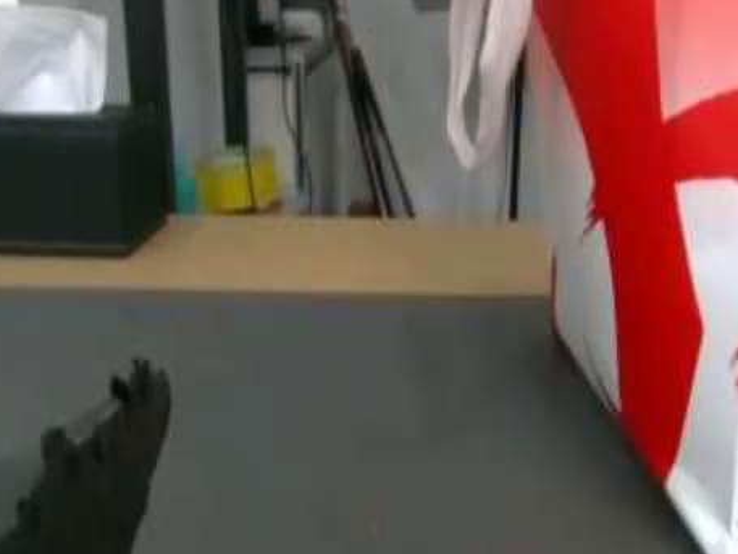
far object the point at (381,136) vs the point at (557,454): point at (381,136)
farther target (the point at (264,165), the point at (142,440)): point at (264,165)
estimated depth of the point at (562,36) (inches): 15.1
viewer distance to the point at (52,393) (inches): 19.8
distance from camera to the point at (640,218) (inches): 13.6
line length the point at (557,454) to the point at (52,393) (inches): 12.3
